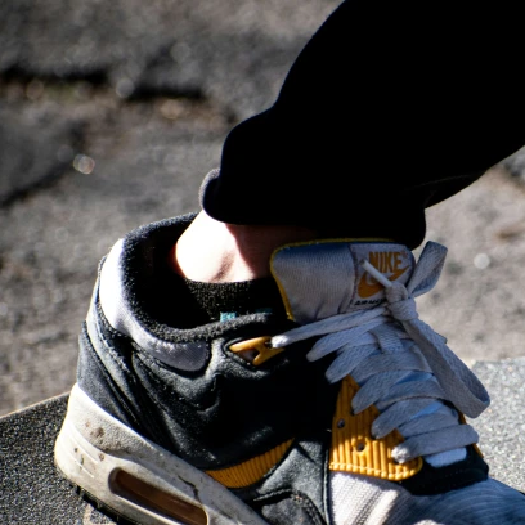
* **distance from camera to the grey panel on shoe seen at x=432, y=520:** 59.6 centimetres.
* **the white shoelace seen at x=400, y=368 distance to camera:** 62.8 centimetres.
